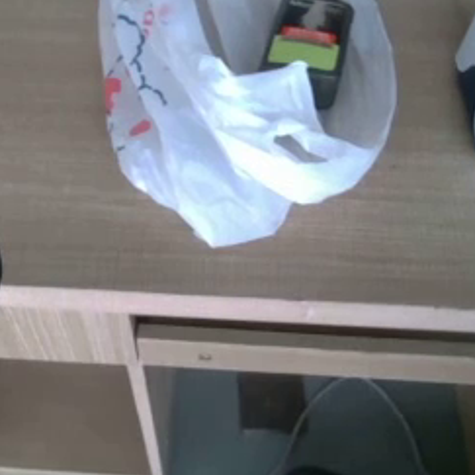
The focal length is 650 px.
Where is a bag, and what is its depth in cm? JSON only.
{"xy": [229, 147], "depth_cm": 35.8}
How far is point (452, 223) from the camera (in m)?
0.45
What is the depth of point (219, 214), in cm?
41.5
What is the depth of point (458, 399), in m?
1.10
